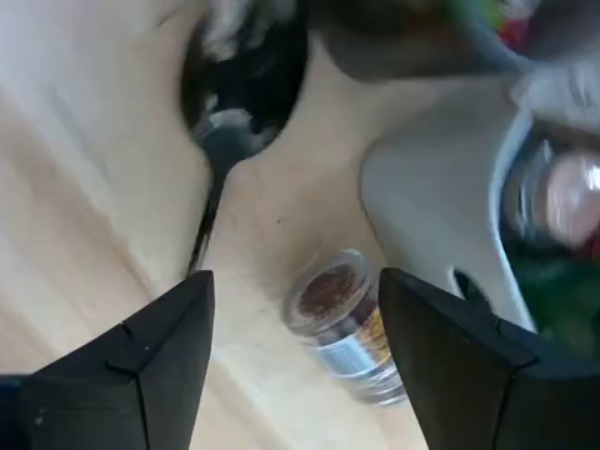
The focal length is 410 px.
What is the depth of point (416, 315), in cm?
8.4
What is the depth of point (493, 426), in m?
0.06
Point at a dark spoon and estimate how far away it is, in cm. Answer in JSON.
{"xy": [239, 91], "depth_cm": 13.6}
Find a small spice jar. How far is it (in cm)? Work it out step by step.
Position in the image: (331, 313)
Opposite edges: (321, 263), (354, 397)
Size in pixels = sqrt((354 - 321)^2 + (397 - 263)^2) = 138 px
True size ≈ 5.4 cm
Depth = focal length * true size / size in pixels = 410 * 5.4 / 138 = 16.0 cm
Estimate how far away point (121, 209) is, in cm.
15.0
